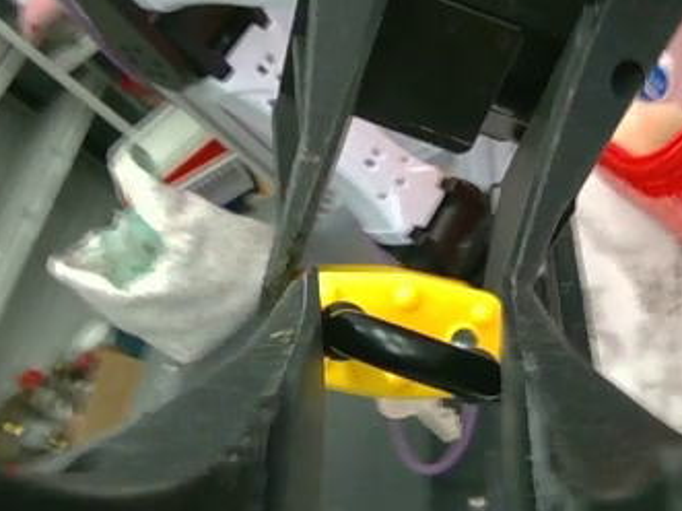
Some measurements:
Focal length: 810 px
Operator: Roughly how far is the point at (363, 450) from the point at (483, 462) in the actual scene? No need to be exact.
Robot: approximately 14cm
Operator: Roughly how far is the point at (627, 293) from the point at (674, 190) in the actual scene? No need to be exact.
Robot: approximately 28cm
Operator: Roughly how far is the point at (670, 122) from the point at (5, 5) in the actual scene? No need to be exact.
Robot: approximately 272cm
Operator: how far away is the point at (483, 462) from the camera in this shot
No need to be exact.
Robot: approximately 64cm
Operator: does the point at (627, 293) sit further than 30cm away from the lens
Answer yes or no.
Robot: yes
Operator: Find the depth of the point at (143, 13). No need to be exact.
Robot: approximately 50cm
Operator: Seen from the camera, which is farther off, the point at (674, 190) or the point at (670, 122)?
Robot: the point at (670, 122)
